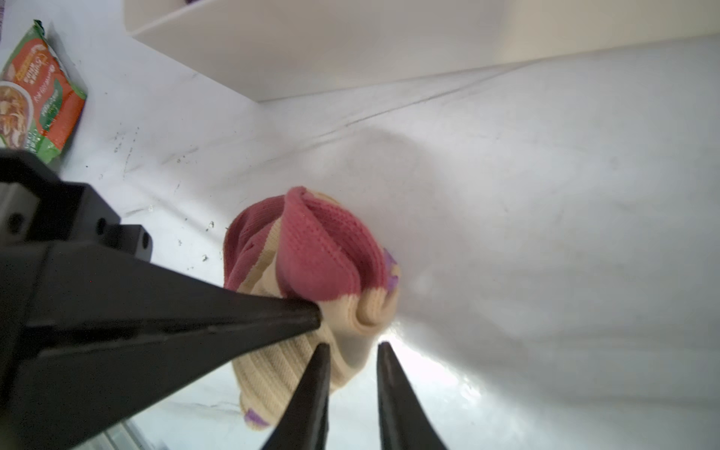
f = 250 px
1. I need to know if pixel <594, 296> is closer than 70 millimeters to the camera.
No
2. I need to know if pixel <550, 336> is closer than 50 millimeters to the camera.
No
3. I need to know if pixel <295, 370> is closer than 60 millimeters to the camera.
No
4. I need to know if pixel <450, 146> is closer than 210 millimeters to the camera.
Yes
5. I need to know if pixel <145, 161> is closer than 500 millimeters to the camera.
Yes
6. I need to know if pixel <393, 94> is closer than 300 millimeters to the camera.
Yes
